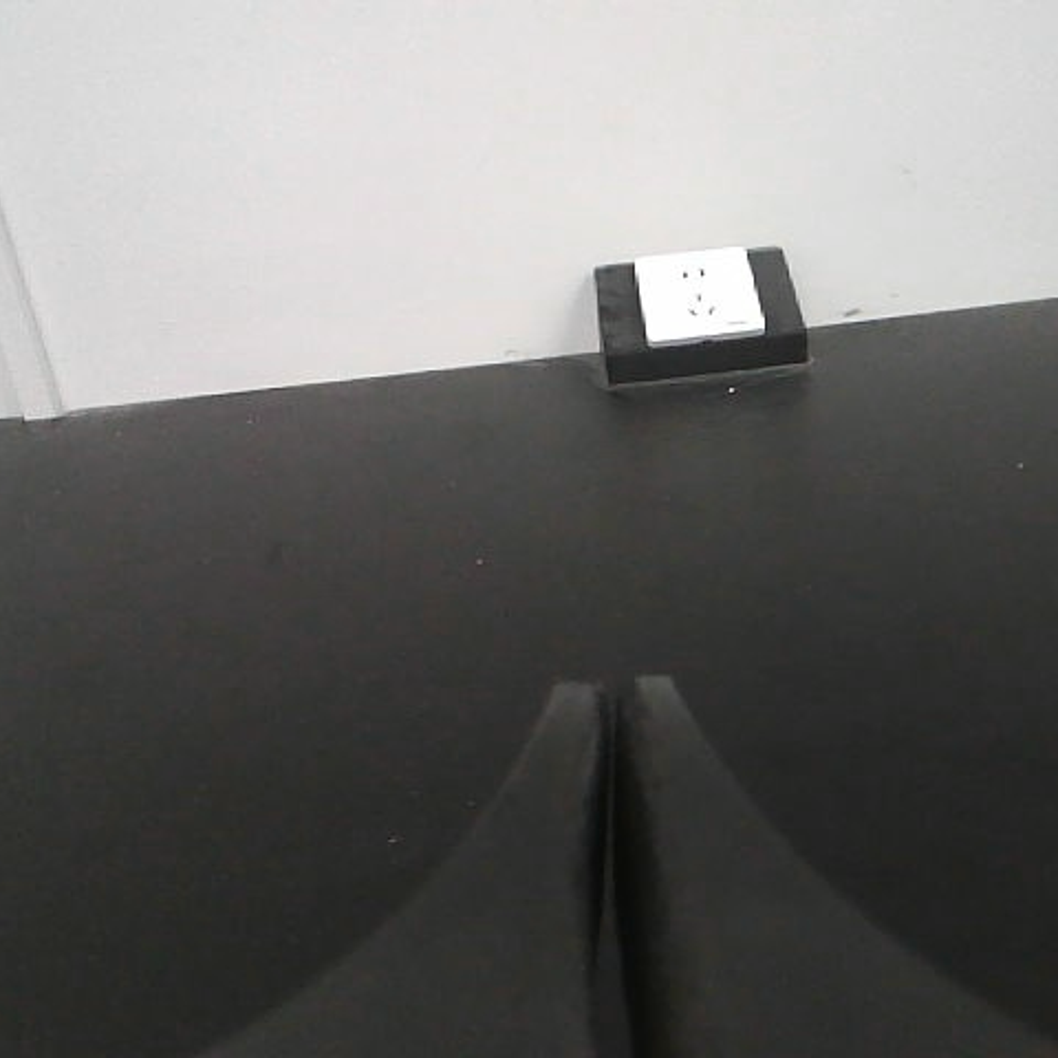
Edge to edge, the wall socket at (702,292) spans 86 mm.
